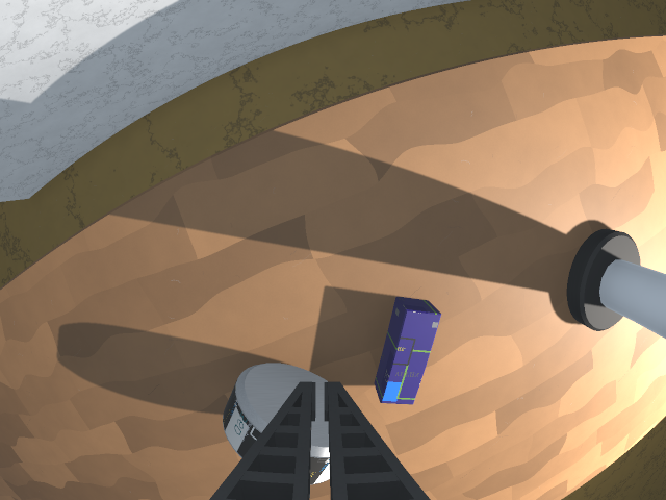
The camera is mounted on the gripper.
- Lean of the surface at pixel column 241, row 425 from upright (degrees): 42 degrees
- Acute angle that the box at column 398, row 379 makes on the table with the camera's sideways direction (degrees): 80 degrees
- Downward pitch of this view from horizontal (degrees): 79 degrees
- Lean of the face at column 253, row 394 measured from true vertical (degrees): 0 degrees
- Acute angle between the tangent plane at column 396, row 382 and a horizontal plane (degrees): 0 degrees
